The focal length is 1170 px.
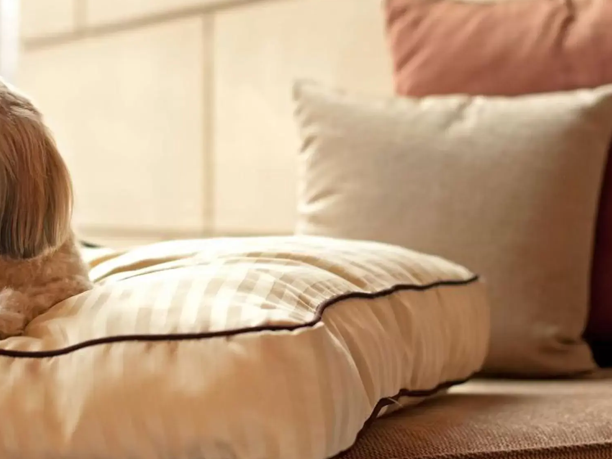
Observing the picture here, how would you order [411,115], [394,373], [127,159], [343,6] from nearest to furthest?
[394,373] < [411,115] < [343,6] < [127,159]

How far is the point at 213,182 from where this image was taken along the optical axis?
3074 millimetres

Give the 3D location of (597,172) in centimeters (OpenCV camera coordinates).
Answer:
(48, -9, 196)

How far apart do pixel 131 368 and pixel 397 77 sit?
126cm

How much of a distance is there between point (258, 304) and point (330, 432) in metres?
0.16

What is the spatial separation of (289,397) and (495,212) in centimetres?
87

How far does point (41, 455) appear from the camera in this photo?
1.16 m

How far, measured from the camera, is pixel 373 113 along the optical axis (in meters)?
2.08

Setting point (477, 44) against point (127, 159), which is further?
point (127, 159)

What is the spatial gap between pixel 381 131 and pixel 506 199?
253mm

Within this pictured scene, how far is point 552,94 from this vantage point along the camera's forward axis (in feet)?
6.69

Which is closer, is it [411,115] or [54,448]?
[54,448]

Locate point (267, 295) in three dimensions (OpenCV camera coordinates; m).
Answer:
(-0.04, 0.07, 1.27)

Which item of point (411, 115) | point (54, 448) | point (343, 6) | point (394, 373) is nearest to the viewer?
point (54, 448)

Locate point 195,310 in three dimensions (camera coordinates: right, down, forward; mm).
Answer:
(-116, 85, 1218)

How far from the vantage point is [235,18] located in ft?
9.80

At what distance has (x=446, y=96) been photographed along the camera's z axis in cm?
213

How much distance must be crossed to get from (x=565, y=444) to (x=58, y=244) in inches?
25.7

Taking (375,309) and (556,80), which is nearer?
(375,309)

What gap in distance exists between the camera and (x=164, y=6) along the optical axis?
126 inches

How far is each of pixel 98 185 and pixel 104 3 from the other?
547 millimetres

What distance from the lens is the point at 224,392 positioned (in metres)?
1.13

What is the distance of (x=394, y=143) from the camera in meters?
2.01
